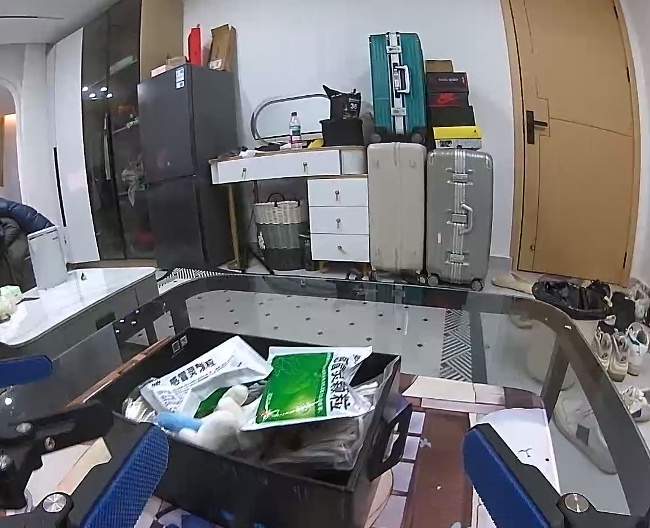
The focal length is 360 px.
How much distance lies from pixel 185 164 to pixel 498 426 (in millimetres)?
2332

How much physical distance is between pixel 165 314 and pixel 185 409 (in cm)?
46.3

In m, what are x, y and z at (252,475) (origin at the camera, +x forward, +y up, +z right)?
(0.138, -0.094, -0.033)

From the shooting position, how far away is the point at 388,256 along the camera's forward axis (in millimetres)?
1964

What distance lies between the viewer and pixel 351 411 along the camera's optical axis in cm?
16.7

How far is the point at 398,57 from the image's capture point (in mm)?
1672

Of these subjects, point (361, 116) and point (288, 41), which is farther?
point (288, 41)

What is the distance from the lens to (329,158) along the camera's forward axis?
1.921m

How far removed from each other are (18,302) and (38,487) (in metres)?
1.162

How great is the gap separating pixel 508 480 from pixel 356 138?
201.6 cm

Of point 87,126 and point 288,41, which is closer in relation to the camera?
point 288,41

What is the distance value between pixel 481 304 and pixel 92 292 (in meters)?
1.076

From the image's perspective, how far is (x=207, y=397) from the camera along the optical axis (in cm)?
19.9

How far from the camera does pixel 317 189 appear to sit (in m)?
2.002

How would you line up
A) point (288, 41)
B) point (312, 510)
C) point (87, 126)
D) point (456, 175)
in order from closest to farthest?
point (312, 510) → point (456, 175) → point (288, 41) → point (87, 126)

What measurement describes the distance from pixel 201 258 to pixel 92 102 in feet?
5.985

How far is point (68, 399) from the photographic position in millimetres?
312

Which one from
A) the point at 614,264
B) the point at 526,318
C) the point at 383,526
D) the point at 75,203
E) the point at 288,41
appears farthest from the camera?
the point at 75,203

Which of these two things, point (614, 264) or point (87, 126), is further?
point (87, 126)

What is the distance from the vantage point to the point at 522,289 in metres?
1.769

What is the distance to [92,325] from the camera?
85.7cm

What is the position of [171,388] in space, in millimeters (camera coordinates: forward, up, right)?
(215, -81, -103)

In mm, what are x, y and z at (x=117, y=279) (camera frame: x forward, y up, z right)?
(1080, -29, -704)
